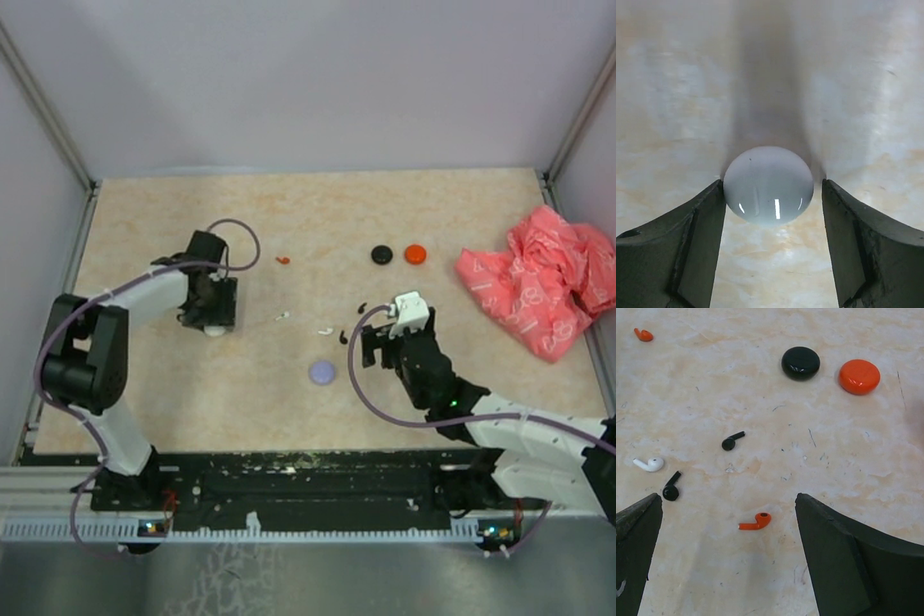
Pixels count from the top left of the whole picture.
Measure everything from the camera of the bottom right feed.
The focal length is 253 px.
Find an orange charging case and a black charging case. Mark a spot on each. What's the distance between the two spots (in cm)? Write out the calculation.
Orange charging case: pixel (859, 376), depth: about 30.4 cm
Black charging case: pixel (801, 362), depth: about 31.4 cm
Difference in the image plane: about 7.2 cm
Depth difference = 31.4 - 30.4 = 1.0 cm
Total distance = sqrt(difference in the image plane^2 + depth difference^2) = sqrt(7.2^2 + 1.0^2) = 7.3 cm
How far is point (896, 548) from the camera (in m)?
0.069
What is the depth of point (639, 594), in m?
0.112
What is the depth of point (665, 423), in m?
0.293
